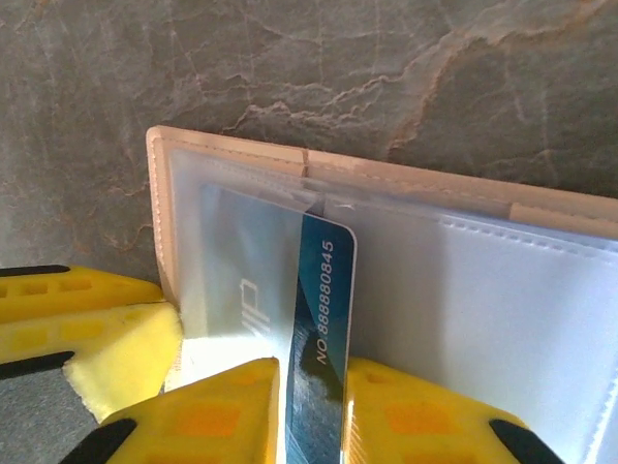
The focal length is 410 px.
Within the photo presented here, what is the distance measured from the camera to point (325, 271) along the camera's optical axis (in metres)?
0.083

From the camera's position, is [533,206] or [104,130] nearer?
[533,206]

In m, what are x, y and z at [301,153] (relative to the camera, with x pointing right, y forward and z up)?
(-0.002, 0.097, 0.019)

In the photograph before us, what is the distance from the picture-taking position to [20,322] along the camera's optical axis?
0.110 metres

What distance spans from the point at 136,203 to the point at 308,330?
0.293ft

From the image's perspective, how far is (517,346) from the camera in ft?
0.236

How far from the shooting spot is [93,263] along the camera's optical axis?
17.2cm

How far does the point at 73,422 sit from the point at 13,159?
0.155m

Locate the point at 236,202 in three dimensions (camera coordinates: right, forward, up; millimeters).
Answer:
(-19, 105, 8)

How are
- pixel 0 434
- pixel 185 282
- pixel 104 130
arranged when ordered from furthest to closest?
pixel 104 130 > pixel 185 282 > pixel 0 434

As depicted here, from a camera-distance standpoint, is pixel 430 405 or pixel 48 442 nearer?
pixel 430 405

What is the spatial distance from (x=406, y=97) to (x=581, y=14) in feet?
0.105

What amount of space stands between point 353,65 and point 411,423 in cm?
7.4

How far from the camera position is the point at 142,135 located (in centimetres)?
13.7

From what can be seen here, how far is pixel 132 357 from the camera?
114 millimetres

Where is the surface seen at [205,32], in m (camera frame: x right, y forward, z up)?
(-0.029, 0.113, 0.057)

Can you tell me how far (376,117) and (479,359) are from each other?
2.13 inches

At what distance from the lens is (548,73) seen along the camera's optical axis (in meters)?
0.070

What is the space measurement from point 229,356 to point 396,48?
94mm

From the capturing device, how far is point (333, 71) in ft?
0.305

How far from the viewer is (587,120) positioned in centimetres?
6.8

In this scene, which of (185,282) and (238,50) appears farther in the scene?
(185,282)

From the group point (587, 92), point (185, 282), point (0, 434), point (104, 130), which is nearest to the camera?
point (587, 92)
